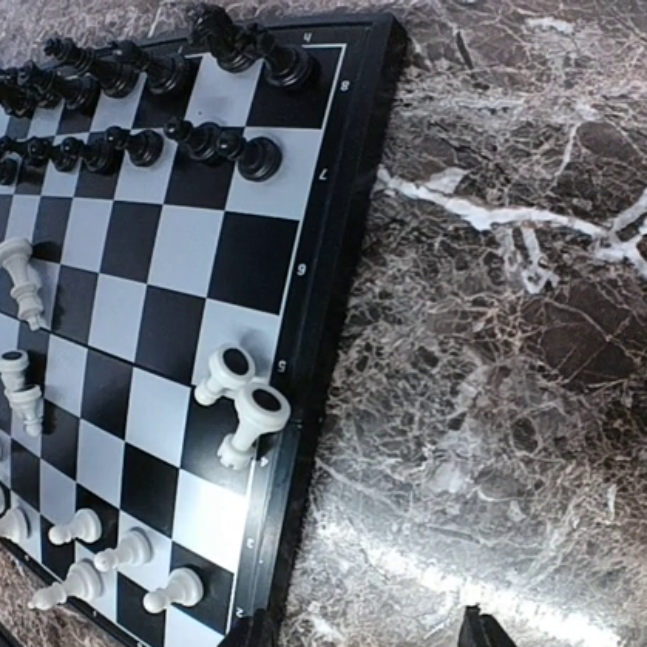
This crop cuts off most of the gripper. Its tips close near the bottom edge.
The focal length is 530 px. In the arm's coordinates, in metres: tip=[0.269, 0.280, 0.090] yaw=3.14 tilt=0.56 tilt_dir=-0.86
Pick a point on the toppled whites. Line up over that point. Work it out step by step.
Toppled whites: pixel (243, 399)
Where the gripper would land: (457, 523)
Offset right in the image ≈ -0.059 m
Offset up in the image ≈ 0.042 m
Image right, in the arm's axes = (cos(yaw), sin(yaw)) = (cos(3.14), sin(3.14)) = (-1.000, 0.002)
Image up, in the arm's axes = (-sin(yaw), cos(yaw)) = (-0.002, -1.000)
Move = offset right × image right + offset up × image up = -0.059 × (-1.000, 0.002) + 0.042 × (-0.002, -1.000) = (0.059, -0.042) m
New position = tip + move = (0.269, 0.280) + (0.059, -0.042) = (0.328, 0.238) m
Distance to move = √(0.059² + (-0.042)²) = 0.072 m
Lined up to begin with (within 0.02 m)? 0.072 ≥ 0.02, so no
